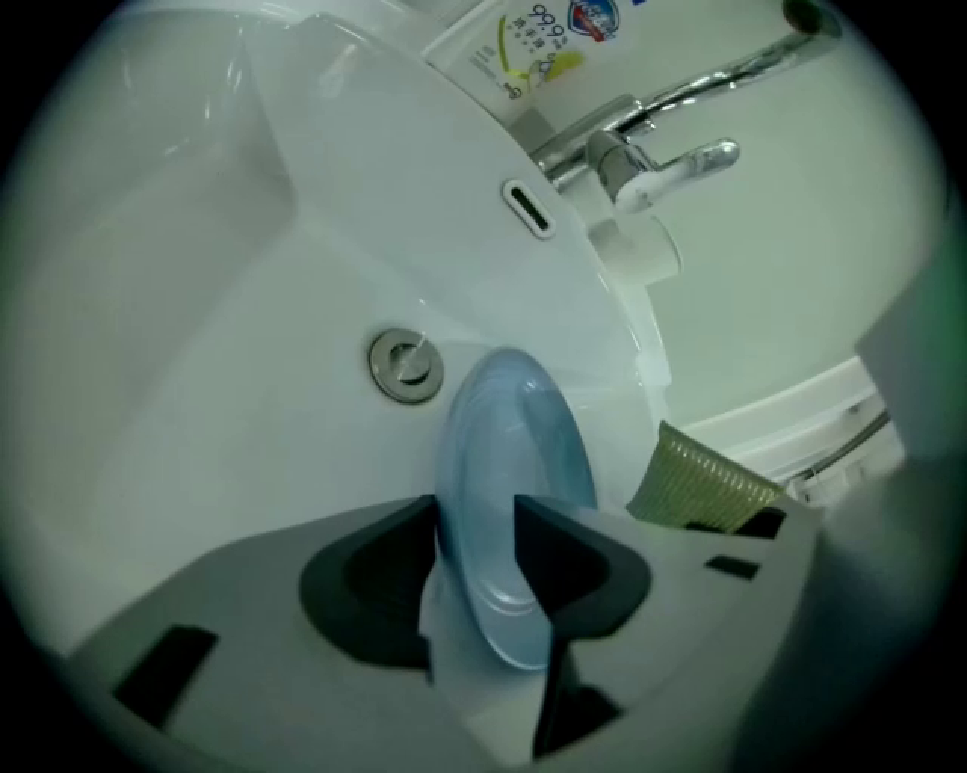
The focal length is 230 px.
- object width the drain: 6 cm
